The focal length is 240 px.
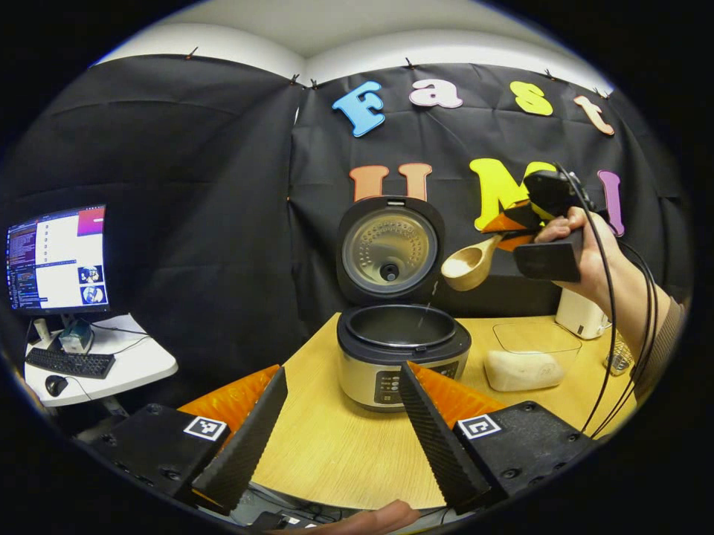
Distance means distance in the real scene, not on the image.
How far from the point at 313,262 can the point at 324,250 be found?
0.270ft

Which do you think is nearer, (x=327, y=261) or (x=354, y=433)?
(x=354, y=433)

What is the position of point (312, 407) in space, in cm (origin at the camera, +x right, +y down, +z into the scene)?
(-7.1, 26.0, 31.8)

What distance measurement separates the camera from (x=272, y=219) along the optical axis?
0.892m

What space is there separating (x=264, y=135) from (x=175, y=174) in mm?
432

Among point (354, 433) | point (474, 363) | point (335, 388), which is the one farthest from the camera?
point (474, 363)

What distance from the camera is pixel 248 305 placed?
2.757 ft

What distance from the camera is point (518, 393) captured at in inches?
11.51

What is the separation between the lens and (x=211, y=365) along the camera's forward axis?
2.391ft

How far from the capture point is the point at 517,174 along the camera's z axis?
1.933 ft

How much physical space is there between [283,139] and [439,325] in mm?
1035

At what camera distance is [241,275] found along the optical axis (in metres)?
0.817

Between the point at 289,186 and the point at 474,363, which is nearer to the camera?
the point at 474,363

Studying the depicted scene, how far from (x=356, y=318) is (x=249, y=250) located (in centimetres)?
61.9

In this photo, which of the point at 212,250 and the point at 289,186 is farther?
the point at 289,186

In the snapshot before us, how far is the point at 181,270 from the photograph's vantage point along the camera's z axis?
26.08 inches

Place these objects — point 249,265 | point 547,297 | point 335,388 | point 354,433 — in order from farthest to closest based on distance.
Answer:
point 249,265
point 547,297
point 335,388
point 354,433

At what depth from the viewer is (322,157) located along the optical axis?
34.99 inches

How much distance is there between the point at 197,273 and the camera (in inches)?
27.64

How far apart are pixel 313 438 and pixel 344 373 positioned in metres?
0.127

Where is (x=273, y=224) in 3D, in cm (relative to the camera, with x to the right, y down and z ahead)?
(-33.6, -19.7, 89.6)

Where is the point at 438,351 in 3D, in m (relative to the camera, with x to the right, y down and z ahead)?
(0.110, 0.128, 0.285)

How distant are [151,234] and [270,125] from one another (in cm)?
71.9
